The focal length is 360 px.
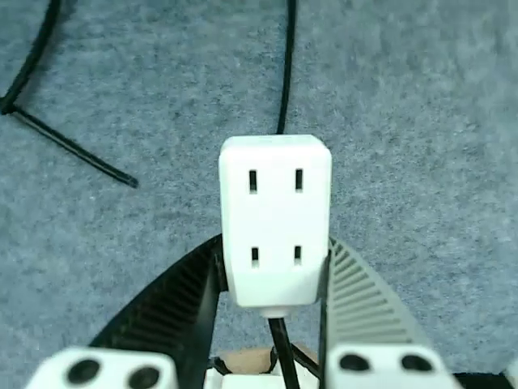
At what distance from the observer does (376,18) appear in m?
0.171

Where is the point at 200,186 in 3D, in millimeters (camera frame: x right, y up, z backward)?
(-33, 6, -204)

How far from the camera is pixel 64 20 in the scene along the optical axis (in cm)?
17.3

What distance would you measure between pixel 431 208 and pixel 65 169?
8.08 inches

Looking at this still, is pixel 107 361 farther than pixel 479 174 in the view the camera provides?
No

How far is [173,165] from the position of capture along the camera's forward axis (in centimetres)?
20.0

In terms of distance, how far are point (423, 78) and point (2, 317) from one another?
295mm

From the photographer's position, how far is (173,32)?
0.572ft

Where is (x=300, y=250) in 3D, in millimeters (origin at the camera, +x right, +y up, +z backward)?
(13, -17, -114)

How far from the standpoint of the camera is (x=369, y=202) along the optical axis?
8.14 inches

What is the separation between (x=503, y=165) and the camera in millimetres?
197

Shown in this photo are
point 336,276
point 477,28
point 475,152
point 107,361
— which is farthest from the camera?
point 475,152

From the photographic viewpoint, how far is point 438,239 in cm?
21.6

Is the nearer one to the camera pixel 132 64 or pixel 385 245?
pixel 132 64

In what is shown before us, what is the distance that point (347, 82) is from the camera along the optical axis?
0.597 ft

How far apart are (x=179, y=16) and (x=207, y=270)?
12.4 centimetres

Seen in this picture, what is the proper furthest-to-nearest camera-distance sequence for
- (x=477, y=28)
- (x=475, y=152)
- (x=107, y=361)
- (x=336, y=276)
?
(x=475, y=152) → (x=477, y=28) → (x=336, y=276) → (x=107, y=361)

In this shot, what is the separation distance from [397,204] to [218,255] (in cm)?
12.6

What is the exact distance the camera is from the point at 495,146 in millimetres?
193

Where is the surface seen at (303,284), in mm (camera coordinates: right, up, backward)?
(14, -28, -116)

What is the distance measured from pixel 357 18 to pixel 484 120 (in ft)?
0.276

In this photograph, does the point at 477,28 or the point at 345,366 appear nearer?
the point at 345,366

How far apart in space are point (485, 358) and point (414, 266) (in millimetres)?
98
